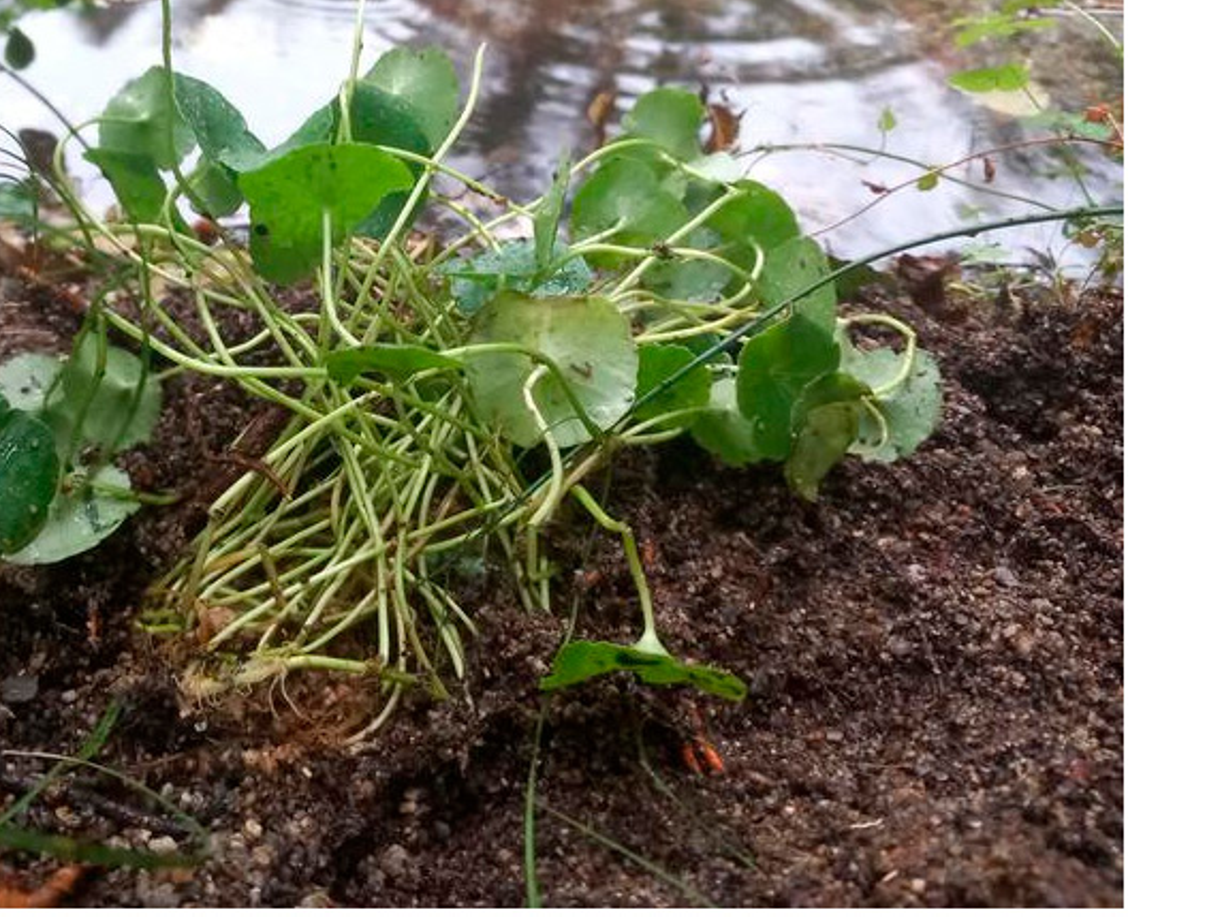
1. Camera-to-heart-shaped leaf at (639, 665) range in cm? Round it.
42
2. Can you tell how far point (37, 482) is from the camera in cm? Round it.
46
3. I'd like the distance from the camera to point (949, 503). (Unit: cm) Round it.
53
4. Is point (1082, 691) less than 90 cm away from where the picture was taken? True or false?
True
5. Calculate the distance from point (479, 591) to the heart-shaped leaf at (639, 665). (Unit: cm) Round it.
7
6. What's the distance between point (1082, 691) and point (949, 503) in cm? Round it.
9
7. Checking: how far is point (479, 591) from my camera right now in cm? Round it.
48
